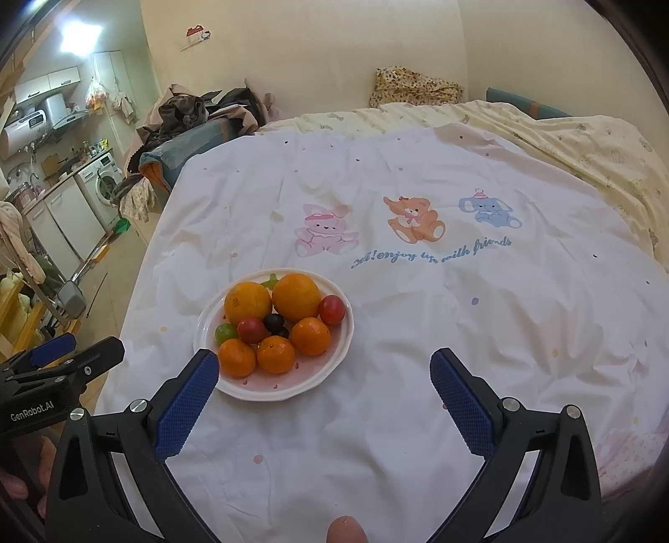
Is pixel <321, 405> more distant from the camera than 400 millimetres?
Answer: nope
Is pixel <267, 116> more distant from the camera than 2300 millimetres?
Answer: nope
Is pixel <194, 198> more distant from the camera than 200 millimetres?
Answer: yep
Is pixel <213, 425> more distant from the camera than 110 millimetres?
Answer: yep
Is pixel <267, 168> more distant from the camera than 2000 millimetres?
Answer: nope
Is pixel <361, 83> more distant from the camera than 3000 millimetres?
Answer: nope
